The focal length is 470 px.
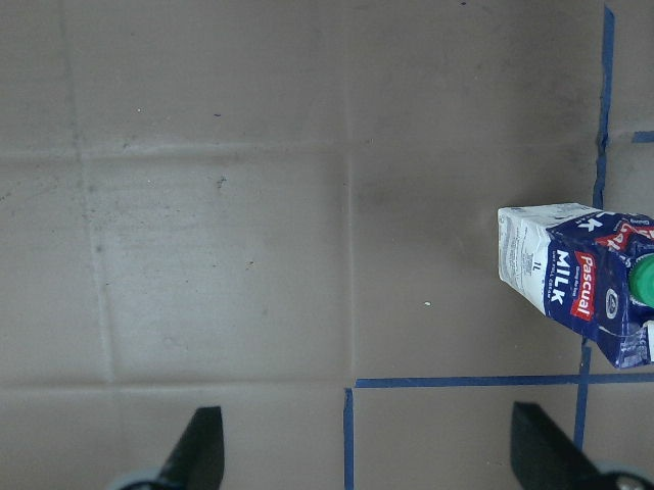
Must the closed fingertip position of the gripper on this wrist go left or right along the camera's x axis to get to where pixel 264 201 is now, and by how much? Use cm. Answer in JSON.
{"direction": "left", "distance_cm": 7.6}

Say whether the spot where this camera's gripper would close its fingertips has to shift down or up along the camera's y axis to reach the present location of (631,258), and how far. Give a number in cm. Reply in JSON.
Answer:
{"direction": "up", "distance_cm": 5.0}

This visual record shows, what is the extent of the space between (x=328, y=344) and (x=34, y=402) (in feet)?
1.038

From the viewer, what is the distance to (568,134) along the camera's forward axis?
17.01 inches

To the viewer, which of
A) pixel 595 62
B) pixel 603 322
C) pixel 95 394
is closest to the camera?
pixel 603 322

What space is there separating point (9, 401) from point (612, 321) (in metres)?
0.562

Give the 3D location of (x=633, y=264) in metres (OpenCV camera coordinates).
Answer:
(0.171, 0.013, 0.269)

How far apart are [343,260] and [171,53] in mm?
247

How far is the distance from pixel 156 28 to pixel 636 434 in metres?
0.617

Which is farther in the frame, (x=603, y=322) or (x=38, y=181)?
(x=38, y=181)

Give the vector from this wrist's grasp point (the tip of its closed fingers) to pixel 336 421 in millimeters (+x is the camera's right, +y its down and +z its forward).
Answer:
(-7, 126, 330)

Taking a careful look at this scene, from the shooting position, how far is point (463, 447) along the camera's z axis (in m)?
0.493

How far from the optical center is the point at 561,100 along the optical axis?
16.80 inches

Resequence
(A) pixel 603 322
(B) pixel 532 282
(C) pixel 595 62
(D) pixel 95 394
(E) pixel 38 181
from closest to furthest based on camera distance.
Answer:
(A) pixel 603 322
(B) pixel 532 282
(C) pixel 595 62
(E) pixel 38 181
(D) pixel 95 394

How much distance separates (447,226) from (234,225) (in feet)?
0.667

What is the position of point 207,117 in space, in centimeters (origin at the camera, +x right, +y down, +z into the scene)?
(-11.6, -11.5, 43.6)

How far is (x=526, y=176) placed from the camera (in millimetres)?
440

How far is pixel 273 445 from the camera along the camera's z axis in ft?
1.628

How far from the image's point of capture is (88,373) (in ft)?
1.591

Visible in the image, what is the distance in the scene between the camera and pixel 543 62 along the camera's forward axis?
1.381ft

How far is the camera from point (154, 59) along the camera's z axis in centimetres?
42.7

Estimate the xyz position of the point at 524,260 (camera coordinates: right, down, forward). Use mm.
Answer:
(152, 15, 376)

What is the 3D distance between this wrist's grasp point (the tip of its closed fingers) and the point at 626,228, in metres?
0.220

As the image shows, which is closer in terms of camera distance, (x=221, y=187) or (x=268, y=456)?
(x=221, y=187)

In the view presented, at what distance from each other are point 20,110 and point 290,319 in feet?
1.049

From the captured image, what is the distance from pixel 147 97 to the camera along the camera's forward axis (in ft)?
1.420
